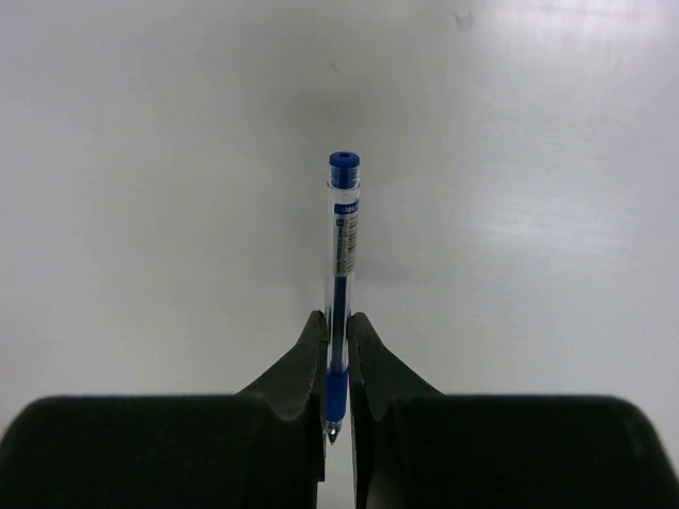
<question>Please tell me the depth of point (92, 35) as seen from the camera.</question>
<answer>roughly 17.6 centimetres</answer>
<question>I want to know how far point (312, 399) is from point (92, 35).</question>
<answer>roughly 18.8 centimetres</answer>
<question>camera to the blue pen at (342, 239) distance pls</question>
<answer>roughly 12.6 centimetres</answer>
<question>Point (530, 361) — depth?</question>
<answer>roughly 22.9 centimetres</answer>
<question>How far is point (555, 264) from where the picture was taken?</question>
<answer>roughly 19.5 centimetres</answer>
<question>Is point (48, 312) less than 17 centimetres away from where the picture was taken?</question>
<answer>nope</answer>
